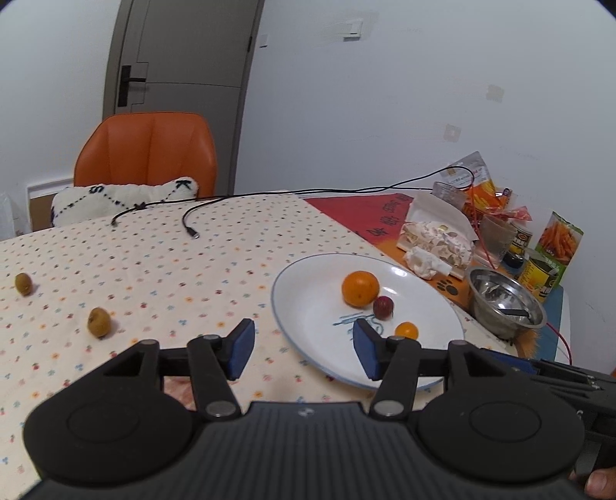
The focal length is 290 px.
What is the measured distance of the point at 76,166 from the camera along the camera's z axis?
64.1 centimetres

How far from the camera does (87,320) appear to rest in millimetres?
230

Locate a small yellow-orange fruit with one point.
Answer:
(406,331)

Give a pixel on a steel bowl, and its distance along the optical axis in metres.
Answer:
[504,300], 0.374 metres

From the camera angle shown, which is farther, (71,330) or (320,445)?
(71,330)

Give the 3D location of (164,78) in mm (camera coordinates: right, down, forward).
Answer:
(-800, -1013, 1250)

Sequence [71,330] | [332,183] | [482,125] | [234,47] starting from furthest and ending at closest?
[234,47], [332,183], [482,125], [71,330]

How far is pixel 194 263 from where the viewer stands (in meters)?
0.358

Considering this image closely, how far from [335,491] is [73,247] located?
46.4cm

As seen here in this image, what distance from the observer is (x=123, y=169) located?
2.470 ft

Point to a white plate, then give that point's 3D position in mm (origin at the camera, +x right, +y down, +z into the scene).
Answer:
[308, 308], at (3, 56, 311)

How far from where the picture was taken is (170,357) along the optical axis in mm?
93

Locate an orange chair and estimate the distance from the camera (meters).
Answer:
(146, 154), 0.785 meters

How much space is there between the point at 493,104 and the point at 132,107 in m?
1.683

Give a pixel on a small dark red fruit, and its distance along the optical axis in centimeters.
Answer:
(383, 307), 31.0 centimeters

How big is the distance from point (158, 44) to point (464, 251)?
5.695 ft

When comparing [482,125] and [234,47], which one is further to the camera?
[234,47]

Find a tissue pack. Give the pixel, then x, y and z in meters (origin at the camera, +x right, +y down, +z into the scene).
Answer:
(434, 239), at (0.227, -0.031, 0.469)

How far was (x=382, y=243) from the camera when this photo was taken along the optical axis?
20.93 inches

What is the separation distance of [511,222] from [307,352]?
0.714m

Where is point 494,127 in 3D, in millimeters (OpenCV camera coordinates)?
(564, -387, 652)

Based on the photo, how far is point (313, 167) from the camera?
129.4 cm

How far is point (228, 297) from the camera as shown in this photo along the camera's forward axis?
0.316m
